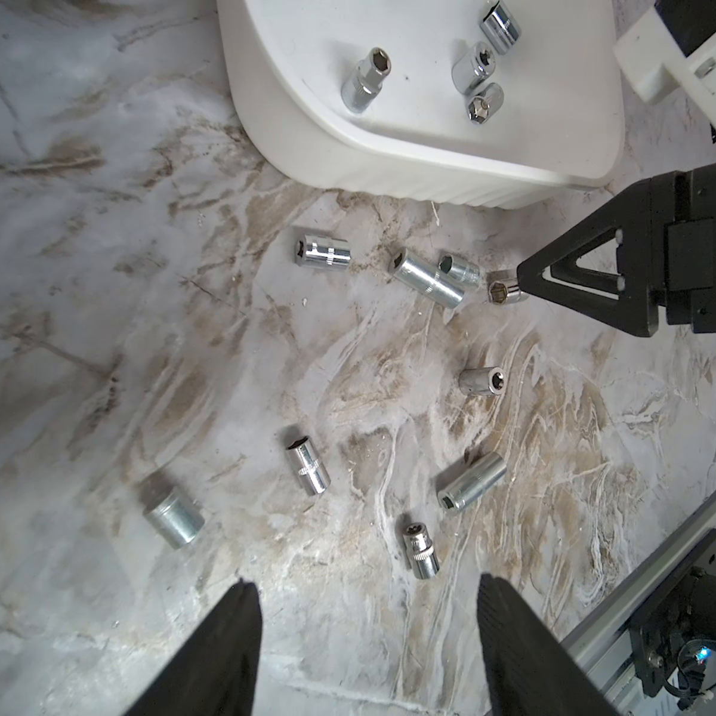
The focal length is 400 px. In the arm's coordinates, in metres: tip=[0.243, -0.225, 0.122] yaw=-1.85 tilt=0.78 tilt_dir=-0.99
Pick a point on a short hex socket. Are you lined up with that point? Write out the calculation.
Short hex socket: at (502, 290)
Going straight down, the gripper lands at: (243, 508)
Error right in the picture ≈ 0.166 m
Error up in the picture ≈ 0.119 m
Picture right, in the arm's axes = (cos(yaw), sin(yaw)) = (cos(-1.85), sin(-1.85)) = (-0.276, -0.961)
Picture up, in the arm's axes = (-sin(yaw), cos(yaw)) = (0.961, -0.276)
Move = error right × picture right + error up × picture up = 0.166 × (-0.276, -0.961) + 0.119 × (0.961, -0.276) = (0.069, -0.192) m
Goal = tip + move = (0.243, -0.225) + (0.069, -0.192) = (0.312, -0.417) m
Distance to move = √(0.069² + (-0.192)²) = 0.204 m
Lined up (within 0.02 m)? 0.204 ≥ 0.02, so no
